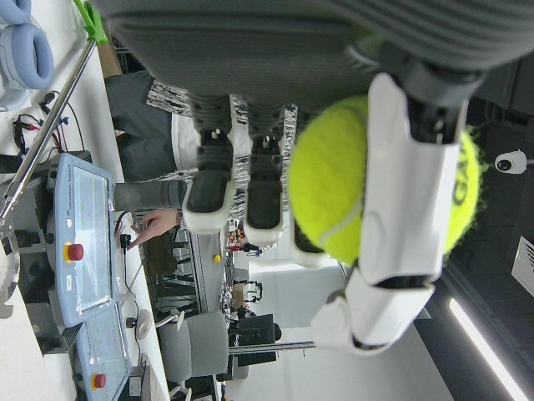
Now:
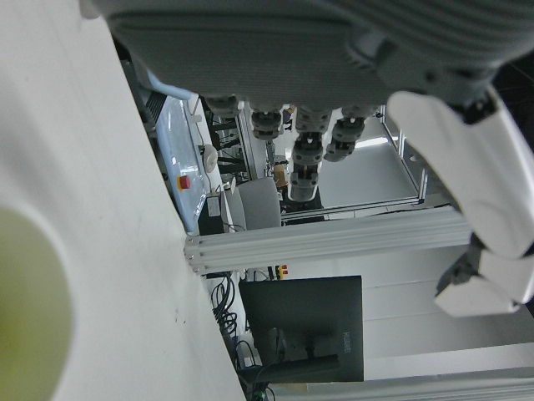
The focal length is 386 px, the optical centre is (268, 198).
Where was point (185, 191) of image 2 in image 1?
[99, 390]
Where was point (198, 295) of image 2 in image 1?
out of view
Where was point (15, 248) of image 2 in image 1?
out of view
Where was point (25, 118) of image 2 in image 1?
out of view
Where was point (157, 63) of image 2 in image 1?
on the gripper
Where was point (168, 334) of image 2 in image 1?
out of view
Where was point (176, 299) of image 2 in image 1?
out of view
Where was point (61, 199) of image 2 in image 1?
out of view
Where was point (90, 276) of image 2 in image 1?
out of view
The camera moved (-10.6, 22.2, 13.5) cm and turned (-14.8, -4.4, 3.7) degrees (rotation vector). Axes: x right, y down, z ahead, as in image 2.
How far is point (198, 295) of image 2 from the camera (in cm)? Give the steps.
Match in image 1: out of view, so can't triangulate
Estimated depth ≈ 68.3 cm
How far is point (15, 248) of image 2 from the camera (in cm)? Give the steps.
Match in image 1: out of view, so can't triangulate
Estimated depth ≈ 17.5 cm
